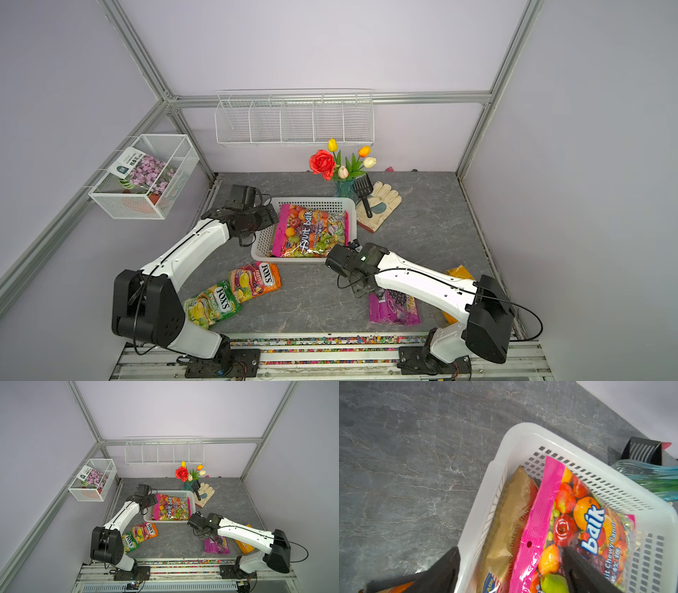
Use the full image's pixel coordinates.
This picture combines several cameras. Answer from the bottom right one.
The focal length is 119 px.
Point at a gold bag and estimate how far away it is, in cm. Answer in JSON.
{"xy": [509, 512], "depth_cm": 18.1}
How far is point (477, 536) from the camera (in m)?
0.118
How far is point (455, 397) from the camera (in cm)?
22.2
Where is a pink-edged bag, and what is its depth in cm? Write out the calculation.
Location: (541, 518)
Opposite edges: (526, 524), (548, 530)
Size in pixels = √((548 - 526)² + (530 - 524)²) = 23 px
Real size ≈ 3.1 cm
Distance = focal length · real size / size in pixels = 119 · 3.1 / 23 = 16.0 cm
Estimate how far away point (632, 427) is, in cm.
37.0
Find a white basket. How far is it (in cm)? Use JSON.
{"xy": [522, 434], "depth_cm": 13.9}
